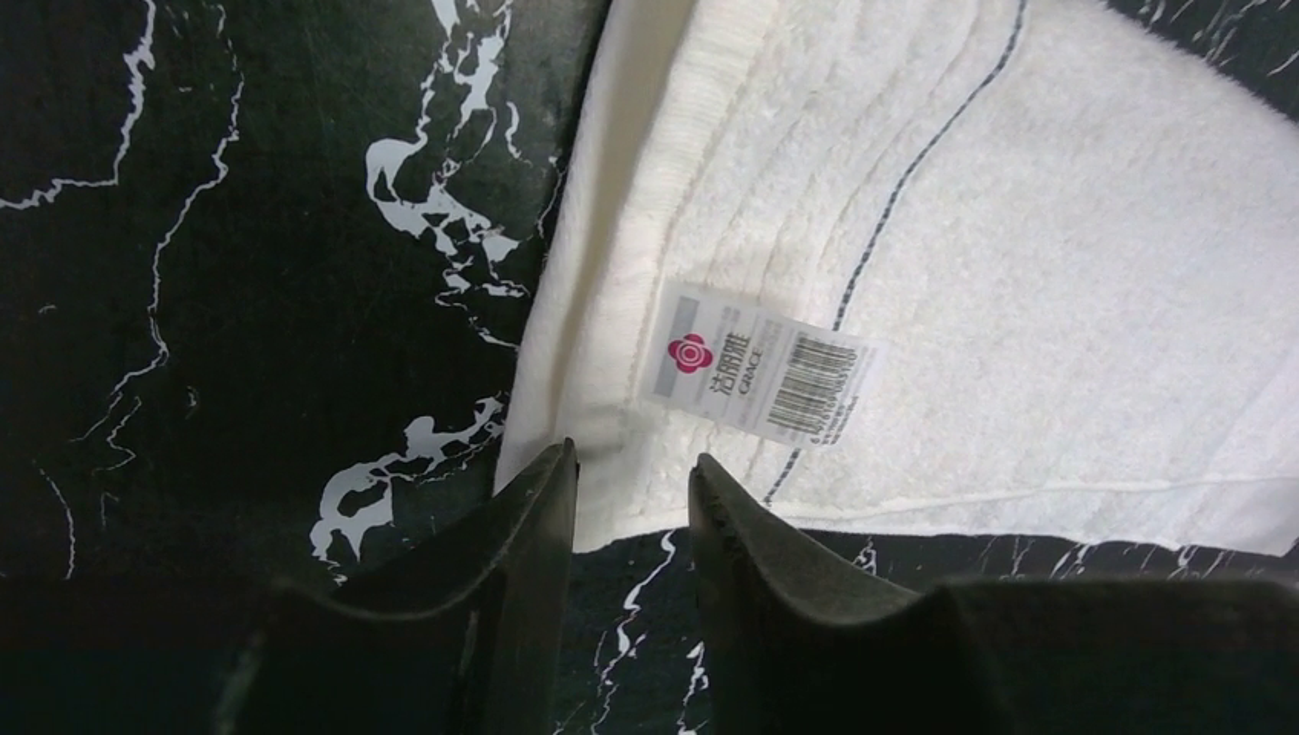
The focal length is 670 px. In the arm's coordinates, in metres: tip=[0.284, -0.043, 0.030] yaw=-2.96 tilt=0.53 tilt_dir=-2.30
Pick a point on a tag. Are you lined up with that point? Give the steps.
Tag: pixel (751, 368)
Going straight down, the gripper lands at: (618, 441)
Offset right in the picture ~ 0.031 m
Offset up in the picture ~ 0.016 m
Picture right, in the arm's axes = (cos(yaw), sin(yaw)) = (cos(-2.96), sin(-2.96)) = (-0.984, -0.181)
Picture up, in the arm's axes = (-sin(yaw), cos(yaw)) = (0.181, -0.984)
Move = offset right * picture right + offset up * picture up = 0.031 * (-0.984, -0.181) + 0.016 * (0.181, -0.984) = (-0.028, -0.021) m
Target = tip + move = (0.284, -0.043) + (-0.028, -0.021) = (0.256, -0.064) m
Length of the move = sqrt((-0.028)**2 + (-0.021)**2) = 0.035 m
Lined up (within 0.02 m)? 0.035 >= 0.02, so no
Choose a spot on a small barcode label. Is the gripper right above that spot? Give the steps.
Small barcode label: pixel (823, 363)
Going straight down, the gripper lands at: (618, 441)
Offset right in the picture ~ 0.051 m
Offset up in the picture ~ 0.012 m
Picture right, in the arm's axes = (cos(yaw), sin(yaw)) = (cos(-2.96), sin(-2.96)) = (-0.984, -0.181)
Picture up, in the arm's axes = (-sin(yaw), cos(yaw)) = (0.181, -0.984)
Move = offset right * picture right + offset up * picture up = 0.051 * (-0.984, -0.181) + 0.012 * (0.181, -0.984) = (-0.048, -0.021) m
Target = tip + move = (0.284, -0.043) + (-0.048, -0.021) = (0.236, -0.064) m
Length of the move = sqrt((-0.048)**2 + (-0.021)**2) = 0.052 m
Lined up (within 0.02 m)? 0.052 >= 0.02, so no
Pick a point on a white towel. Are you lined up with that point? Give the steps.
White towel: pixel (981, 182)
Going straight down, the gripper lands at: (618, 441)
Offset right in the picture ~ 0.098 m
Offset up in the picture ~ 0.048 m
Picture right, in the arm's axes = (cos(yaw), sin(yaw)) = (cos(-2.96), sin(-2.96)) = (-0.984, -0.181)
Picture up, in the arm's axes = (-sin(yaw), cos(yaw)) = (0.181, -0.984)
Move = offset right * picture right + offset up * picture up = 0.098 * (-0.984, -0.181) + 0.048 * (0.181, -0.984) = (-0.088, -0.065) m
Target = tip + move = (0.284, -0.043) + (-0.088, -0.065) = (0.196, -0.108) m
Length of the move = sqrt((-0.088)**2 + (-0.065)**2) = 0.109 m
Lined up (within 0.02 m)? 0.109 >= 0.02, so no
